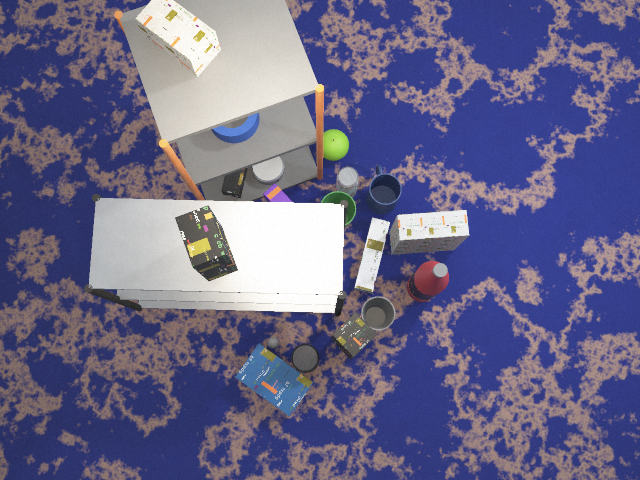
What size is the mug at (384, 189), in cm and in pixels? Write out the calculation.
Real size ≈ 10.6 cm
Edge pixels: (376, 213), (390, 174)
Size in pixels = √((390 − 376)² + (213 − 174)²) = 41 px
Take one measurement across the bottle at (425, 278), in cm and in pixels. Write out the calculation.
Real size ≈ 7.2 cm
Edge pixels: (417, 270), (439, 292)
Size in pixels = √((439 − 417)² + (292 − 270)²) = 31 px
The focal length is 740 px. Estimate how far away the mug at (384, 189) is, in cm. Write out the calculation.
Depth = focal length × real size / size in pixels = 740 × 10.6 / 41 = 191.3 cm
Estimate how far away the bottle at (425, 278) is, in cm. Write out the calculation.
Depth = focal length × real size / size in pixels = 740 × 7.2 / 31 = 171.9 cm
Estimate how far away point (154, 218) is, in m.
1.485
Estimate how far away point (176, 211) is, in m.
1.488
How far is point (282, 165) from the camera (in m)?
1.886
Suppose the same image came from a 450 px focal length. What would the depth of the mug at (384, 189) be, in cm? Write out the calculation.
Depth = focal length × real size / size in pixels = 450 × 10.6 / 41 = 116.3 cm
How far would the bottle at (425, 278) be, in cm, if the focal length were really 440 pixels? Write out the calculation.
Depth = focal length × real size / size in pixels = 440 × 7.2 / 31 = 102.2 cm
